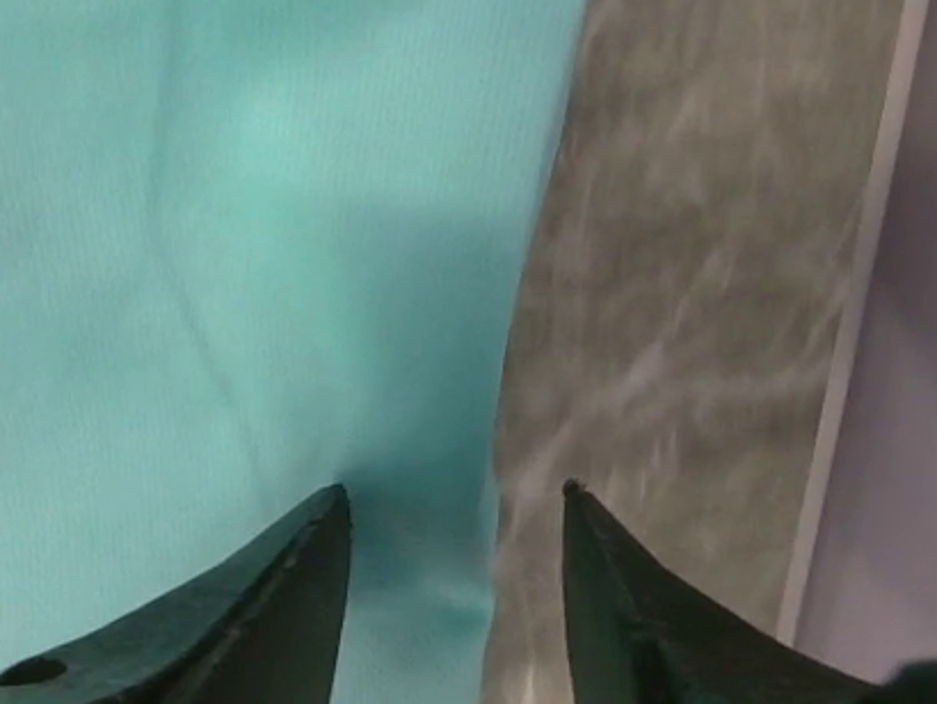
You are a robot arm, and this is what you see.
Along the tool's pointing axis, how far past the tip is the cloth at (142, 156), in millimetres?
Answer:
23
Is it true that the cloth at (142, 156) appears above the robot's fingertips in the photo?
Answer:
yes
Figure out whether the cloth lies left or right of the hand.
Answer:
left
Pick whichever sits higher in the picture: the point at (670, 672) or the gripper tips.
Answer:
the gripper tips
